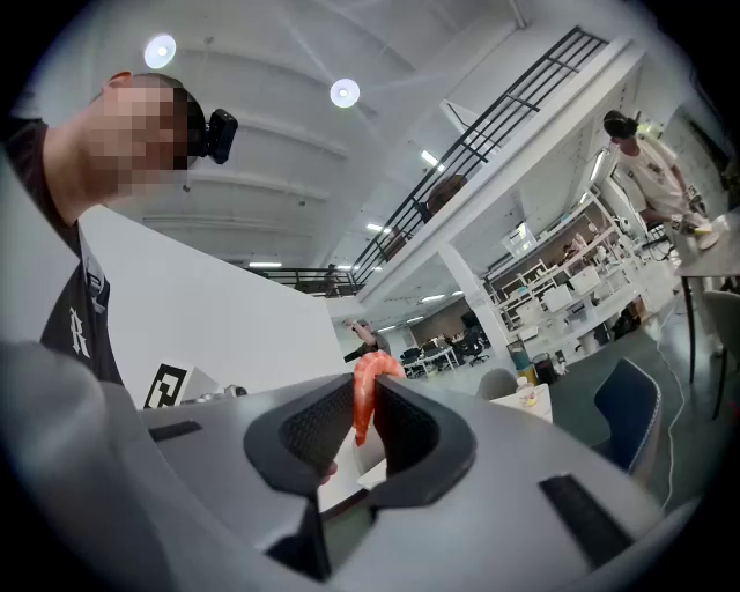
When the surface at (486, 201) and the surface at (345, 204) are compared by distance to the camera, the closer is the surface at (486, 201).
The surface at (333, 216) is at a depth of 5.45 m.
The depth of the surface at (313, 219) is 5.33 m.
